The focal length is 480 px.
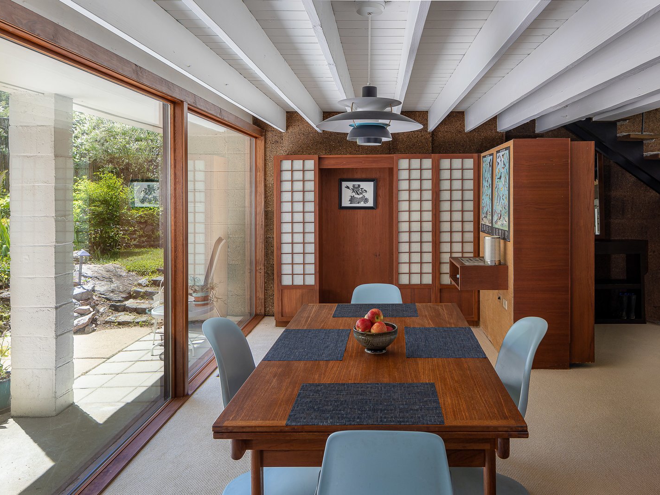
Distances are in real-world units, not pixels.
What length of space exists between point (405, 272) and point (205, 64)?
10.4ft

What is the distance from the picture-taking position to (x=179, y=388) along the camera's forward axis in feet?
11.5

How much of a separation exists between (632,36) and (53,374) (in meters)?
3.30

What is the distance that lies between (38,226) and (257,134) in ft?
11.6

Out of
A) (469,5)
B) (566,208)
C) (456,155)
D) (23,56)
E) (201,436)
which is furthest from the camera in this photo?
(456,155)

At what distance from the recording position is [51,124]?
2.20m

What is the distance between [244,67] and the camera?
11.9ft

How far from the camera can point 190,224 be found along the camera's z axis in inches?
146

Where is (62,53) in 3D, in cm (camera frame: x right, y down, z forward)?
(-119, -87, 219)

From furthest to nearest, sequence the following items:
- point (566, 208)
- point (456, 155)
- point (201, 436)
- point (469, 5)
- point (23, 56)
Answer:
point (456, 155)
point (566, 208)
point (201, 436)
point (469, 5)
point (23, 56)

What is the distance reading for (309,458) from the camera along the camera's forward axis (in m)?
1.62

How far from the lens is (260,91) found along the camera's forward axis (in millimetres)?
4417

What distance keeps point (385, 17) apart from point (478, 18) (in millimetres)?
505

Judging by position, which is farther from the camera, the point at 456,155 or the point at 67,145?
the point at 456,155

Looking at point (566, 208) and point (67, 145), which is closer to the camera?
point (67, 145)

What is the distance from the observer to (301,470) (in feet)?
6.57

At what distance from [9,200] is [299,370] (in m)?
1.33

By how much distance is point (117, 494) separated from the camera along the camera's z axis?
92.5 inches

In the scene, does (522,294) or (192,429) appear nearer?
(192,429)

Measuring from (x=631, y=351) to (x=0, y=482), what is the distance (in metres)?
4.77

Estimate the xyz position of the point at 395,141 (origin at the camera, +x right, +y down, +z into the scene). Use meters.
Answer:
(0.77, -1.24, 5.62)

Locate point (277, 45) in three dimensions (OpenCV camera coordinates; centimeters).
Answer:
(-34, -131, 315)

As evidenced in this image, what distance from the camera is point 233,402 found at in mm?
1729
